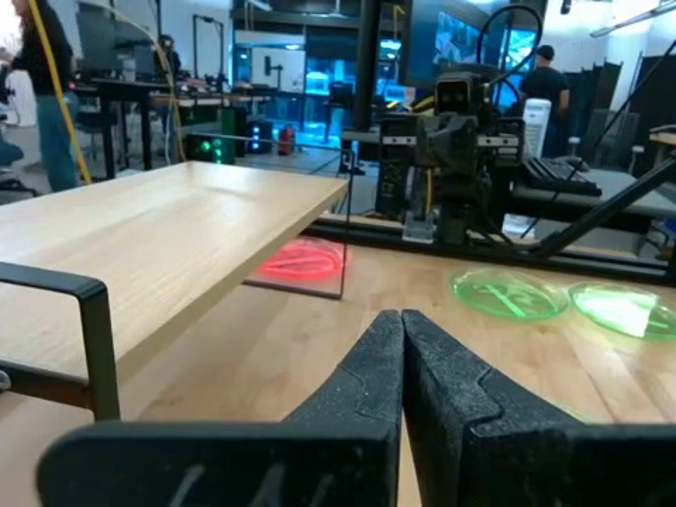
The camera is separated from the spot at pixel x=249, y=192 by 43.2 cm.
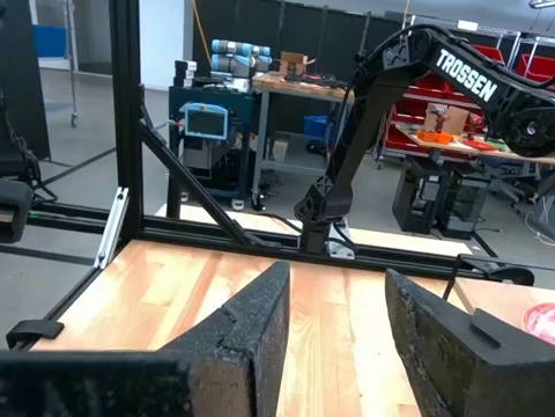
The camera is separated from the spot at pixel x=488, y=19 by 421.5 cm.
